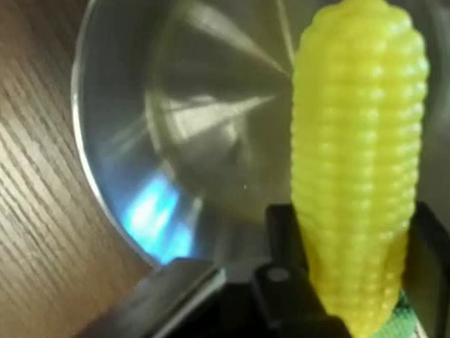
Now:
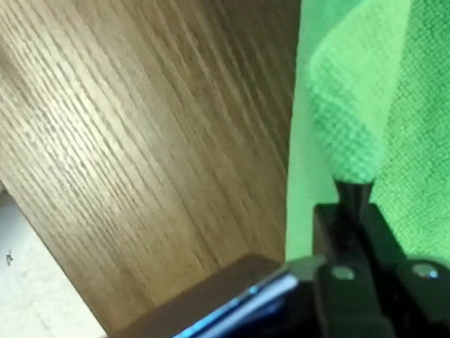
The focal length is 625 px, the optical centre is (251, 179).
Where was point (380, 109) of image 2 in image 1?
out of view
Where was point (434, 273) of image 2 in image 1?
on the gripper
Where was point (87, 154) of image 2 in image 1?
out of view
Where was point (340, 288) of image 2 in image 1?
on the gripper
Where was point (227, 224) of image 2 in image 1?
out of view
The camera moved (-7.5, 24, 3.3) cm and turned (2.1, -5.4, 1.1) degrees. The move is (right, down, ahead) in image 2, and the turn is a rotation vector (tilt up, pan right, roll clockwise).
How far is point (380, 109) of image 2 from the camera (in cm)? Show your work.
Match in image 1: out of view, so can't triangulate
Estimated depth ≈ 17.0 cm
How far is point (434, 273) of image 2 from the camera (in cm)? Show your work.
Match in image 1: it moves with the camera, so can't triangulate
Estimated depth ≈ 12.8 cm
